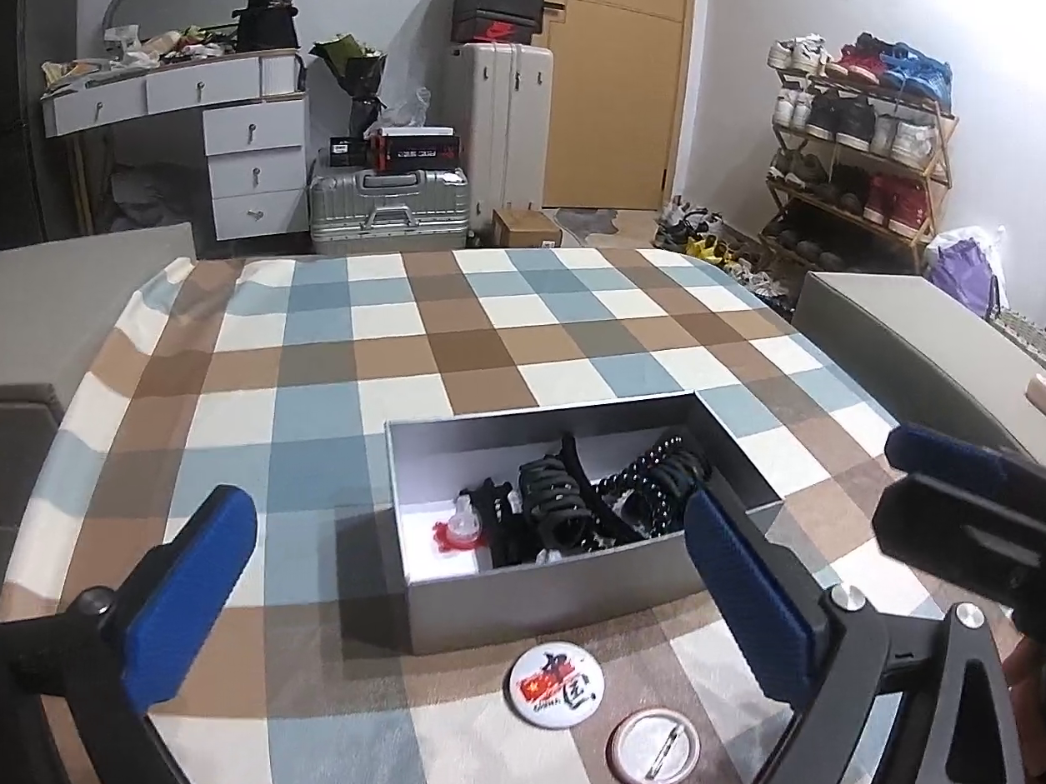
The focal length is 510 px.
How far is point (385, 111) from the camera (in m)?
1.644
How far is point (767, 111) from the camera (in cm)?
176.1
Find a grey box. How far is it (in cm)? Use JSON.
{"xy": [461, 600], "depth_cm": 18.2}
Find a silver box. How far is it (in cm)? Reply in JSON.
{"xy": [359, 208], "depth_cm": 143.7}
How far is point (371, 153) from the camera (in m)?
1.469
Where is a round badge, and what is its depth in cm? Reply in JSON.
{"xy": [553, 679], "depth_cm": 18.9}
